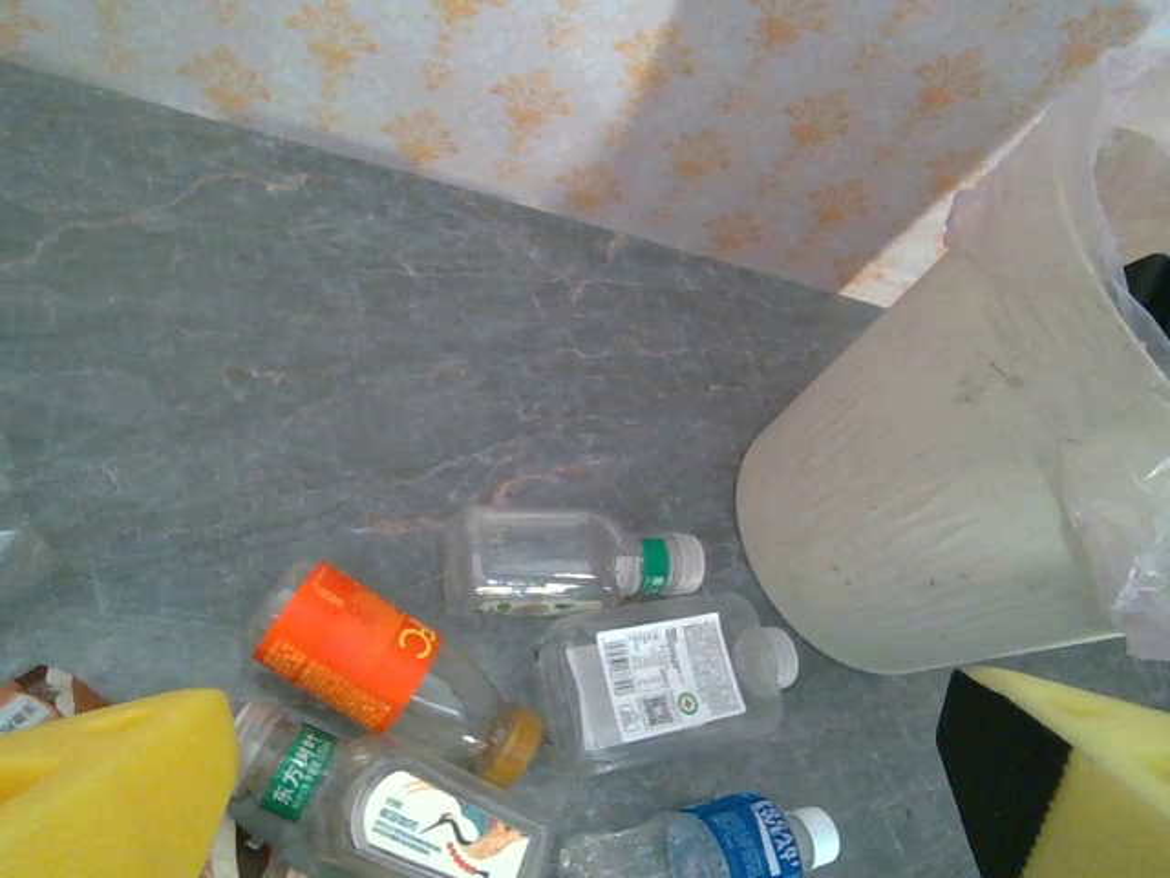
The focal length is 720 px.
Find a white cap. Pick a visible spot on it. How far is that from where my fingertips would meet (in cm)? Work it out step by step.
Where the fingertips would meet: at (585, 707), depth ≈ 9.4 cm
White cap: at (777, 639), depth ≈ 46.0 cm
Ahead = object depth - fingertip depth = 46.0 - 9.4 = 36.6 cm
Right of the fingertips ≈ 12.8 cm
Down from the fingertips ≈ 9.3 cm
Distance = sqrt(ahead^2 + right^2 + down^2) = sqrt(36.6^2 + 12.8^2 + 9.3^2) = 39.9 cm
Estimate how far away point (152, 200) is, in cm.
49.1
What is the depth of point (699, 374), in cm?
60.8
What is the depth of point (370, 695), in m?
0.349
